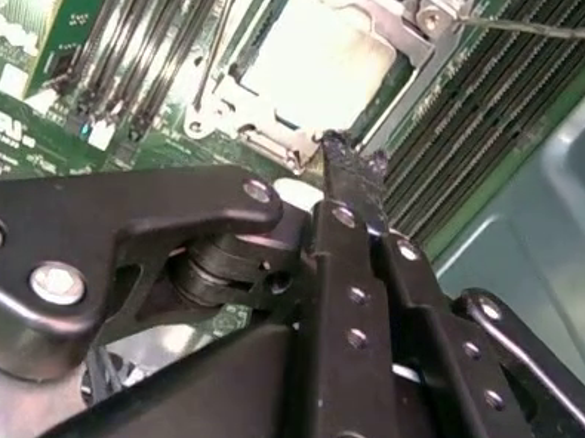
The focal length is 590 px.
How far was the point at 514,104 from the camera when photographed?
221 mm

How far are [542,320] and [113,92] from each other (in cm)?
17.1

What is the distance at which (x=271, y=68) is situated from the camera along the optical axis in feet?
0.691

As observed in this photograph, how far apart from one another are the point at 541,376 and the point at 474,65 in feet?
0.461

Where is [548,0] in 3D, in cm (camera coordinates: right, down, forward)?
(8.8, -7.5, 20.1)

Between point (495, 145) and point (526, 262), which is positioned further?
point (495, 145)

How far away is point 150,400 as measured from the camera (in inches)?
2.64

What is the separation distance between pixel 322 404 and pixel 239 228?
4.5 centimetres

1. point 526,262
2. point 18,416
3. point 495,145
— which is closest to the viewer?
point 18,416

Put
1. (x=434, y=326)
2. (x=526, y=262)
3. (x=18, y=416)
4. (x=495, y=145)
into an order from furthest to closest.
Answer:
(x=495, y=145) > (x=526, y=262) > (x=434, y=326) > (x=18, y=416)

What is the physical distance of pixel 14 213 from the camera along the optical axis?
0.255 ft

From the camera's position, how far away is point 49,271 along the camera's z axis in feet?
0.236

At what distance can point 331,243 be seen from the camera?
10.7cm

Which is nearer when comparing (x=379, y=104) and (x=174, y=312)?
(x=174, y=312)

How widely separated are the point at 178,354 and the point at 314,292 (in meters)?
0.243

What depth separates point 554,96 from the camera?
0.716ft

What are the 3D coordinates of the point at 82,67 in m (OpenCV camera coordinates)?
(-0.077, -0.056, 0.214)

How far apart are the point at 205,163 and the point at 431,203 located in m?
0.095

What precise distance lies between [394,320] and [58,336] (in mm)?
61

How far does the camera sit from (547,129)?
227mm

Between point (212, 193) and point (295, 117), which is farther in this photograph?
point (295, 117)

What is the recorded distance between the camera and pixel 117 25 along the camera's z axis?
0.681 feet

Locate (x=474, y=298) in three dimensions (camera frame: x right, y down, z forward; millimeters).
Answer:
(37, 16, 120)
